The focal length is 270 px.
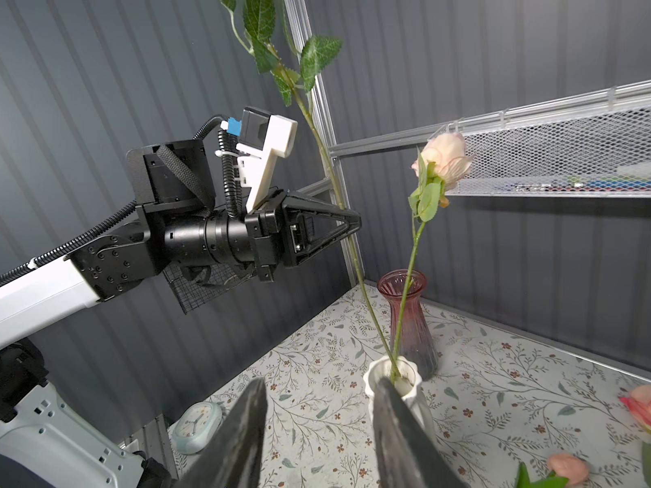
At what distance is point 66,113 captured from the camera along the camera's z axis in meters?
0.53

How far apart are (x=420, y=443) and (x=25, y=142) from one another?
2.531ft

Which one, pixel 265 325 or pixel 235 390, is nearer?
pixel 235 390

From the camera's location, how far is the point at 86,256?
265 mm

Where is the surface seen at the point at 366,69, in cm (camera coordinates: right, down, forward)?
(10.8, -43.3, 71.4)

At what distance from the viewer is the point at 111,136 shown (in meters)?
0.58

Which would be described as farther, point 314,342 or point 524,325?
point 314,342

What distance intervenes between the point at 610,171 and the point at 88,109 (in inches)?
36.80

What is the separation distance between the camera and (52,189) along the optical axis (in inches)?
21.11

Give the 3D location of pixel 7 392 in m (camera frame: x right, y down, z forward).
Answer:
(-0.378, 0.165, 0.321)

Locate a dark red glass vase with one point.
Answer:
[409, 312]

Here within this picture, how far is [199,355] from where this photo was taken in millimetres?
768

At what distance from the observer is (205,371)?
0.78 metres

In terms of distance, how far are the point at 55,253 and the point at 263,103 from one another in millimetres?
644

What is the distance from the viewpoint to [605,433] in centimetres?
44.9

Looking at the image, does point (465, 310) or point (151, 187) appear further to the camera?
point (465, 310)

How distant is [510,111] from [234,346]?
866 mm

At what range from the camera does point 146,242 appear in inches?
10.36
